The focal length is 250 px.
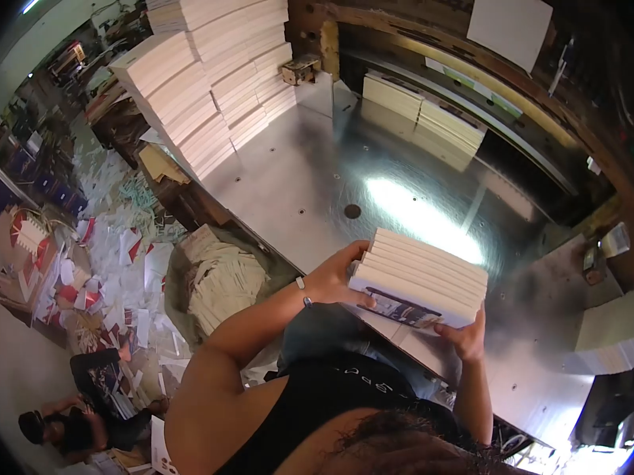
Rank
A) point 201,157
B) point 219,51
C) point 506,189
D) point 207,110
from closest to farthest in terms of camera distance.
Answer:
point 219,51
point 207,110
point 201,157
point 506,189

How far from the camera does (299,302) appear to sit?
42.2 cm

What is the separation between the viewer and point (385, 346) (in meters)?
0.541

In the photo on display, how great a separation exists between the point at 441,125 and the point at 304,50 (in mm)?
471

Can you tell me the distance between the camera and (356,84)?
2.354ft

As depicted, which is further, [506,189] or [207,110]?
[506,189]

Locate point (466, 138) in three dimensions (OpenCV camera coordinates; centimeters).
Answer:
(43.5, -29.0, 57.5)

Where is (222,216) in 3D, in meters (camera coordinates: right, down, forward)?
(-0.383, -0.087, 0.948)

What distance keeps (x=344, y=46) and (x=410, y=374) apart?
0.977m

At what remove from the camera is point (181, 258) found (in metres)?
0.833

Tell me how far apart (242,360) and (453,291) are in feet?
1.194

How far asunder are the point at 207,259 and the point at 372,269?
75.6 centimetres

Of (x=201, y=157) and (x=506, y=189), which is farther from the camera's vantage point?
(x=506, y=189)

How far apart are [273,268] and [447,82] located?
0.752 metres

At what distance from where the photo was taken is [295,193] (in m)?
0.937

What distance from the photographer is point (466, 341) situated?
34.2cm

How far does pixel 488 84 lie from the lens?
36.7cm

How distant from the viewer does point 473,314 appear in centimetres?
31.4

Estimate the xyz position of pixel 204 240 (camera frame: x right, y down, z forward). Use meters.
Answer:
(-0.452, 0.012, 0.917)

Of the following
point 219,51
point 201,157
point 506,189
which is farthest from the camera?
point 506,189

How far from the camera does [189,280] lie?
34.15 inches

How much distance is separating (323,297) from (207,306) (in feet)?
1.584
